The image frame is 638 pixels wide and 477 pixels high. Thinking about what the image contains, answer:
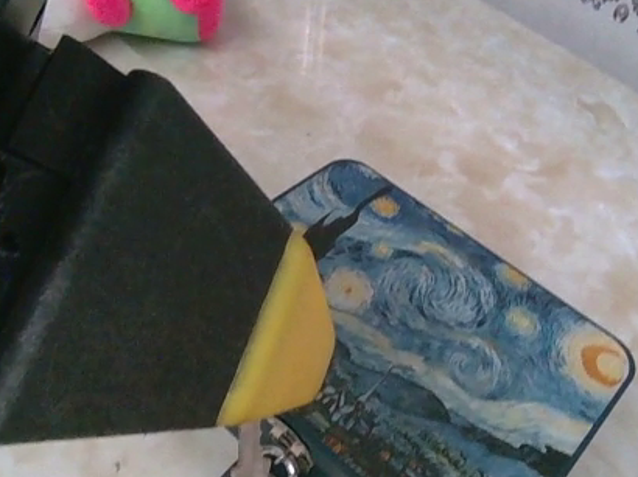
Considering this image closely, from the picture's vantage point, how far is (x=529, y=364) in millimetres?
246

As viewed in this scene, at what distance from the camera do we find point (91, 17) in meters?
0.455

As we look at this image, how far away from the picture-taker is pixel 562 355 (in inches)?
9.84

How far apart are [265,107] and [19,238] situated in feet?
1.286

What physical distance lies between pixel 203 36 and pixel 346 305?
12.37 inches

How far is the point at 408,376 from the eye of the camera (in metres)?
0.237

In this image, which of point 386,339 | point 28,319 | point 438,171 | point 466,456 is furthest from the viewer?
point 438,171

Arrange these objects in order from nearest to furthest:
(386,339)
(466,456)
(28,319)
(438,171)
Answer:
(28,319)
(466,456)
(386,339)
(438,171)

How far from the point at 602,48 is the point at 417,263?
15.61 inches

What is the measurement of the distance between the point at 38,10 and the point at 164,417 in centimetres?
5.9

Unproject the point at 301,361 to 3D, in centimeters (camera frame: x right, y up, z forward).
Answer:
(-0.3, -2.3, 11.4)

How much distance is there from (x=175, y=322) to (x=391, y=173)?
1.152 feet

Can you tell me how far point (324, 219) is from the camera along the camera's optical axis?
11.42 inches

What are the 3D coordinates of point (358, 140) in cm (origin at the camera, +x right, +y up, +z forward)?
(2.9, 7.0, 45.1)

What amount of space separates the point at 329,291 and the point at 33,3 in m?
0.193

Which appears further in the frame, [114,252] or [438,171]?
[438,171]

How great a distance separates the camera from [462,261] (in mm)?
280

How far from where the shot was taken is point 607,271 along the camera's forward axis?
389 mm

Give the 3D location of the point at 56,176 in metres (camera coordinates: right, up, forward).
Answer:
(-0.038, 0.009, 0.090)

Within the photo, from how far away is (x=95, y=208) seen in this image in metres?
0.087

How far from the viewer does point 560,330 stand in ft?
0.849

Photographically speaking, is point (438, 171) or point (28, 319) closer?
point (28, 319)
